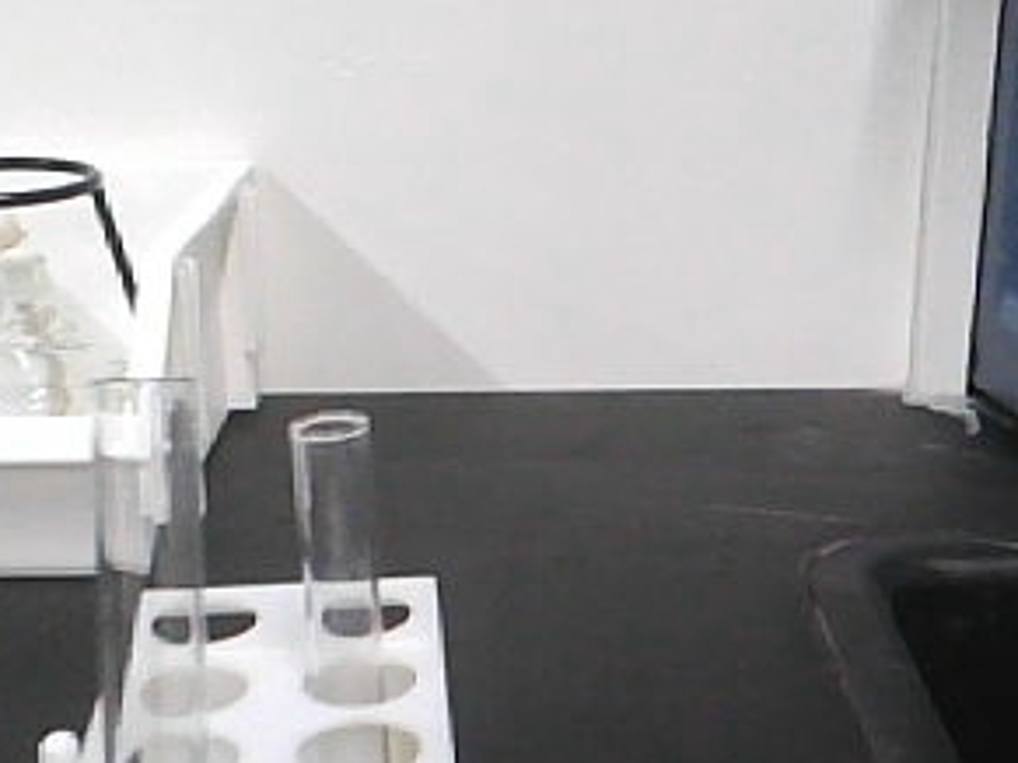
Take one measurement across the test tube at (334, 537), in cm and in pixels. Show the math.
Physical span ≈ 5.9 cm
Endpoints: (329, 410), (342, 701)
Span in pixels = √((342 − 329)² + (701 − 410)²) = 291 px
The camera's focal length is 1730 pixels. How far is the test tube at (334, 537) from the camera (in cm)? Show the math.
Depth = focal length × physical span ÷ span in pixels = 1730 × 5.9 ÷ 291 = 35.1 cm
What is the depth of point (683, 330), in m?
0.831
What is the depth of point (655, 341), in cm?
83.2
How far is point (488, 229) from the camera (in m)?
0.811
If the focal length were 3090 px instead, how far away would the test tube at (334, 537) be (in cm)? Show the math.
Depth = focal length × physical span ÷ span in pixels = 3090 × 5.9 ÷ 291 = 62.6 cm
